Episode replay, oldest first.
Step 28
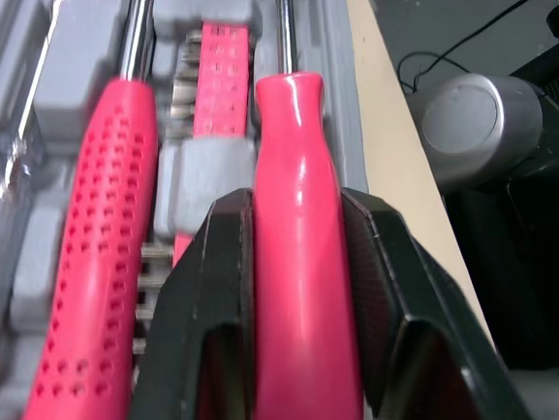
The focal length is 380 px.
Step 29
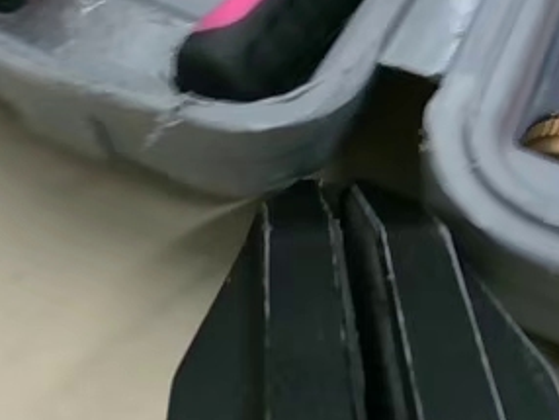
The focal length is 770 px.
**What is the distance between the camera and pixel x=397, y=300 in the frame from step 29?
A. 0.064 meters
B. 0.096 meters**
A. 0.064 meters

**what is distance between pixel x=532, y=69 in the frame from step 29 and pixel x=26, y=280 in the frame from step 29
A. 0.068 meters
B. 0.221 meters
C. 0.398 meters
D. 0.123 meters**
A. 0.068 meters

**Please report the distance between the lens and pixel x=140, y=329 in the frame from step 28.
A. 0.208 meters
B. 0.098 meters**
B. 0.098 meters

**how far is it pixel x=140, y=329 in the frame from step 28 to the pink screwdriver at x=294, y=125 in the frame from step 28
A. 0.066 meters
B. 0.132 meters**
A. 0.066 meters

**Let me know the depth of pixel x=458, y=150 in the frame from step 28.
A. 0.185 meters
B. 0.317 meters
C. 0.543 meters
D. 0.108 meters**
B. 0.317 meters

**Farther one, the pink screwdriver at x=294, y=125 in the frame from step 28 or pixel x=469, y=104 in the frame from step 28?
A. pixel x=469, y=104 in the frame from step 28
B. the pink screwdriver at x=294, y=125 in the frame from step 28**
A. pixel x=469, y=104 in the frame from step 28

